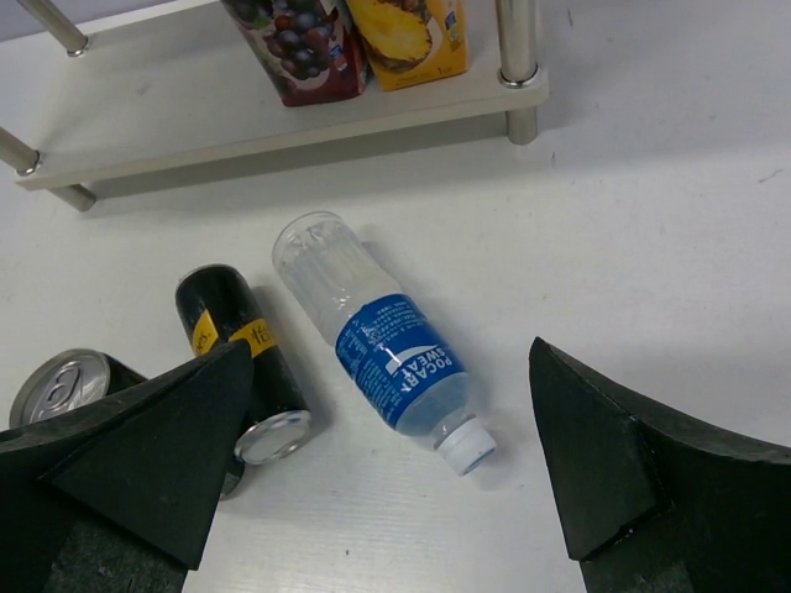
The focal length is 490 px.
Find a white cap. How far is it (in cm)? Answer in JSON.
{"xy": [467, 445], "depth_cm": 27.9}
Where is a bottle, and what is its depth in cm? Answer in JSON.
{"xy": [408, 371], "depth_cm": 28.5}
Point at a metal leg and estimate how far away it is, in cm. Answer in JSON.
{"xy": [67, 40], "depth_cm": 51.2}
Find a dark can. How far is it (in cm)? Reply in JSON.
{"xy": [218, 308], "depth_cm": 35.1}
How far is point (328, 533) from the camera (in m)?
0.323
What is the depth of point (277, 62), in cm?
34.9
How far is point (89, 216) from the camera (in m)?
0.511
